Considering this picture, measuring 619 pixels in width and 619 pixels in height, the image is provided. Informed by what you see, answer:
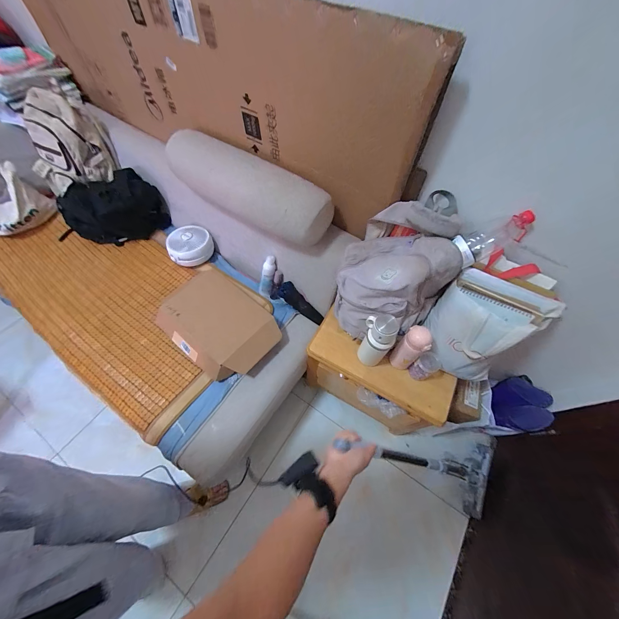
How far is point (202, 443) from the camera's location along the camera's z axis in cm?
86.2

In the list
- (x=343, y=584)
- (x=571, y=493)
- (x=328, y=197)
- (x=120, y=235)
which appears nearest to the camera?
(x=328, y=197)

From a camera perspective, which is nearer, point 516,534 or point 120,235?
point 516,534

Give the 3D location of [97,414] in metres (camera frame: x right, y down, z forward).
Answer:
(-1.047, 0.516, 1.285)

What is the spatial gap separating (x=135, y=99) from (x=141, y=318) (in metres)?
0.985

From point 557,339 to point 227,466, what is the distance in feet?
4.040

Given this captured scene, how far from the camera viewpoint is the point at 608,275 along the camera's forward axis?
0.795 m

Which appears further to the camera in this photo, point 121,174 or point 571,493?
point 121,174

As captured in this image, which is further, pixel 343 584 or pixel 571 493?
pixel 343 584

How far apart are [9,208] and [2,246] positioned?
19.8 centimetres

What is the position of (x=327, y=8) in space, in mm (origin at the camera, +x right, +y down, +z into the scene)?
(37, -609, 528)

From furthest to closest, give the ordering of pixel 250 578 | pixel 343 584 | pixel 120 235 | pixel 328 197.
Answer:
pixel 120 235 → pixel 343 584 → pixel 328 197 → pixel 250 578

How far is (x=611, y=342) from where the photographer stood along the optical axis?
0.813m

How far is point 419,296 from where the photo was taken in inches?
29.36

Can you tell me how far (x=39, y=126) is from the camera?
1221 millimetres

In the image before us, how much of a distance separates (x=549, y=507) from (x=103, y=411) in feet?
6.351

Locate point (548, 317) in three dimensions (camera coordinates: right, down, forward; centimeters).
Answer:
(61.5, 2.1, 67.3)

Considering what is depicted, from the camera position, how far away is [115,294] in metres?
1.157

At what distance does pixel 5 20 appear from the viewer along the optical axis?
55.04 inches

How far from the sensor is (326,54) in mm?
651

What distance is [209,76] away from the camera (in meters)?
0.895

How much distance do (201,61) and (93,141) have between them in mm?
813

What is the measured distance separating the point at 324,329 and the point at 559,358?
845mm
